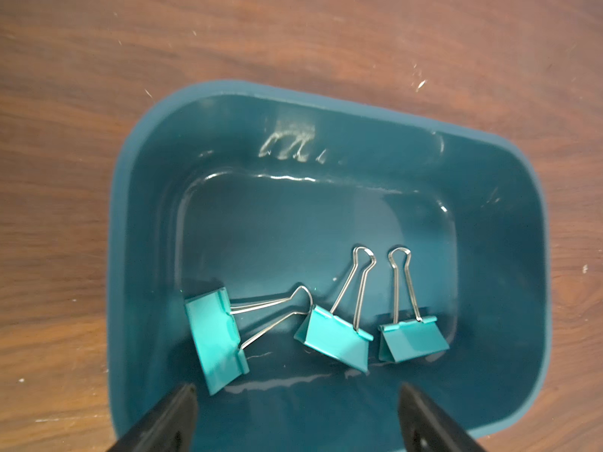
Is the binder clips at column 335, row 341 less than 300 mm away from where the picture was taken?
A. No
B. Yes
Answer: B. Yes
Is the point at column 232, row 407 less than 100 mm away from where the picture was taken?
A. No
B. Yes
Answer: A. No
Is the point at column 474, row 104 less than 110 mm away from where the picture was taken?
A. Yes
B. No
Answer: B. No
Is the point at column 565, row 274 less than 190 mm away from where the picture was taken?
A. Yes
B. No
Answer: B. No
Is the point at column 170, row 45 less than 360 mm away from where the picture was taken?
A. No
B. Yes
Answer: B. Yes
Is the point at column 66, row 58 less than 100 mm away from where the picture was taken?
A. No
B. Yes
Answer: A. No
